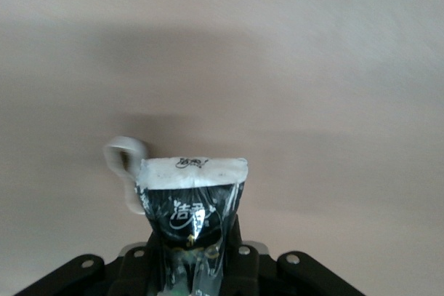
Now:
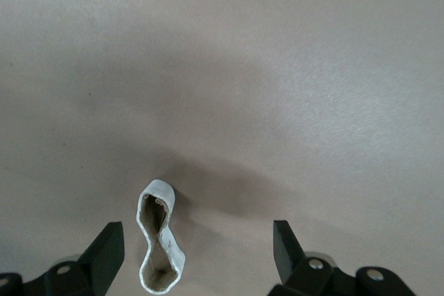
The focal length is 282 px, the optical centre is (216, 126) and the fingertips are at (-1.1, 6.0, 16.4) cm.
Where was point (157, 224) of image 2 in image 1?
[125, 165]
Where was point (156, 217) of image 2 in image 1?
[125, 161]
